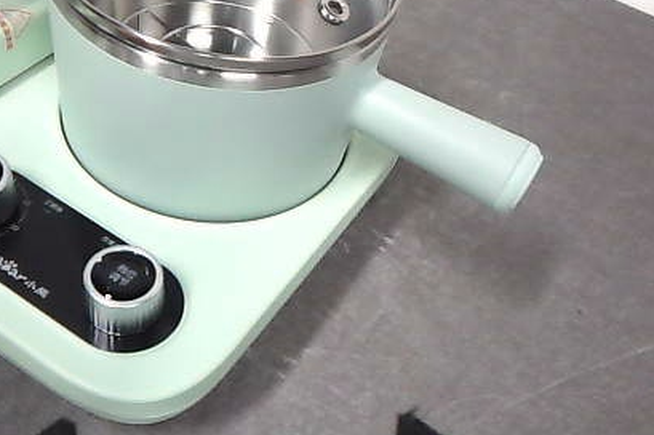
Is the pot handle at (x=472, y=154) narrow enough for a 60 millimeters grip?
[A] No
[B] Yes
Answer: B
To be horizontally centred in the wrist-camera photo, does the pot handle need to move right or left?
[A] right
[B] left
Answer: B
